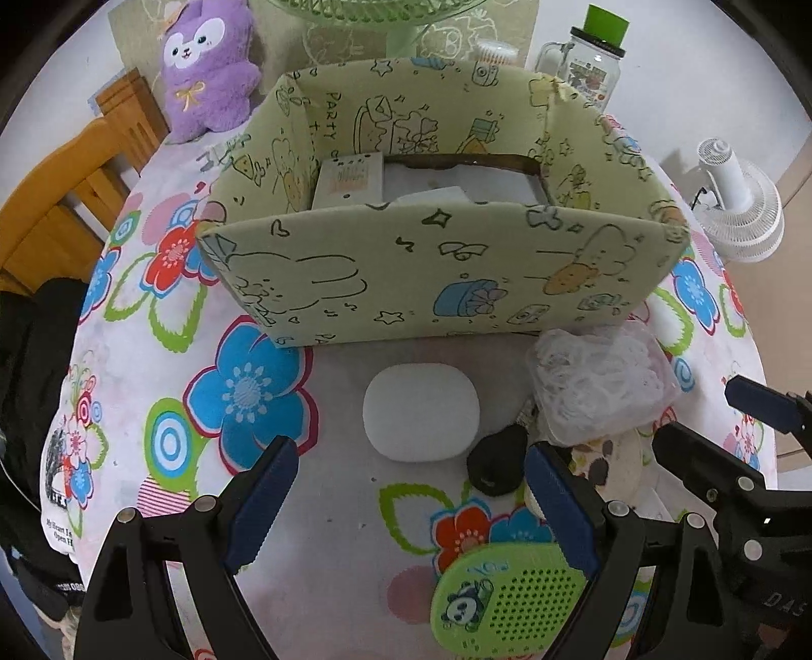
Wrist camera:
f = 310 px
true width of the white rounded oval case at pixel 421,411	5.4cm.
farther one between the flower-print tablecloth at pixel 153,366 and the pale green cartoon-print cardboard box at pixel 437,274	The flower-print tablecloth.
